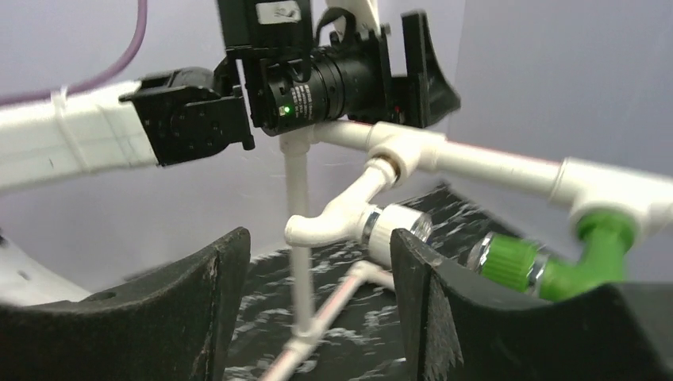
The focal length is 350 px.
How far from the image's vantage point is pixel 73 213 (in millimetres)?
583

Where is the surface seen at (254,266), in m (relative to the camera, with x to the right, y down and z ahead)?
(-0.173, 0.151, 0.720)

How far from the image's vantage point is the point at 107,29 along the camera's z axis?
0.498 metres

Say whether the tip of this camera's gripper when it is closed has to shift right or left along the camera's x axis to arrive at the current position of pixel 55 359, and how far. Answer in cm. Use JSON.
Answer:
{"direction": "left", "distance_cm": 3.4}

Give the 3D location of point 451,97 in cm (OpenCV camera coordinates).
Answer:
(11.7, -9.9, 35.2)

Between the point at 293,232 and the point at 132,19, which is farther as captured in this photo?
the point at 132,19

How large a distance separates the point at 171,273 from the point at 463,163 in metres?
0.232

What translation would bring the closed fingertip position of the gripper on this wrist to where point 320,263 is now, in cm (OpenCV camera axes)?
(-2.8, 12.7, 57.3)

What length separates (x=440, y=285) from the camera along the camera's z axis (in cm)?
8.4

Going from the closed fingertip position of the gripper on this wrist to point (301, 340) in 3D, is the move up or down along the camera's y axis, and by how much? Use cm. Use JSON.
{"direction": "down", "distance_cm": 20.8}

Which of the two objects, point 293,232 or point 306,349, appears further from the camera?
point 306,349

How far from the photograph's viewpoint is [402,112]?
322mm

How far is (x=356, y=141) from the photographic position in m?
0.314

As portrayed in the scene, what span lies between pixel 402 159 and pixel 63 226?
61.7 cm

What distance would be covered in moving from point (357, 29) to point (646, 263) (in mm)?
665

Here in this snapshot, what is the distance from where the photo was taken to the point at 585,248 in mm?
191

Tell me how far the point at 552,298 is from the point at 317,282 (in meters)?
0.539

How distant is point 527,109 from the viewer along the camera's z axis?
2.378 ft

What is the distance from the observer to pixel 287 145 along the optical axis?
0.355 m

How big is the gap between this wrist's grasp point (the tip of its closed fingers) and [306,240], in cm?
6.7

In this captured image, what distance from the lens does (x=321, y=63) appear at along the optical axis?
0.290 meters

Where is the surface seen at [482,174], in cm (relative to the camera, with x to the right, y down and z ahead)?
(11.2, -1.5, 26.3)

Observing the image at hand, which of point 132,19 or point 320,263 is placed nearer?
point 132,19

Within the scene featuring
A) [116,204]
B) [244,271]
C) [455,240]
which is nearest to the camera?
[244,271]

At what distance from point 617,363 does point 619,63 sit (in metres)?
0.730

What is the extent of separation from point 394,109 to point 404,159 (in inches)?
3.07

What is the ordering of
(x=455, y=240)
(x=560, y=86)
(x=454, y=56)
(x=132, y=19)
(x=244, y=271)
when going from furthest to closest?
(x=454, y=56), (x=455, y=240), (x=560, y=86), (x=132, y=19), (x=244, y=271)
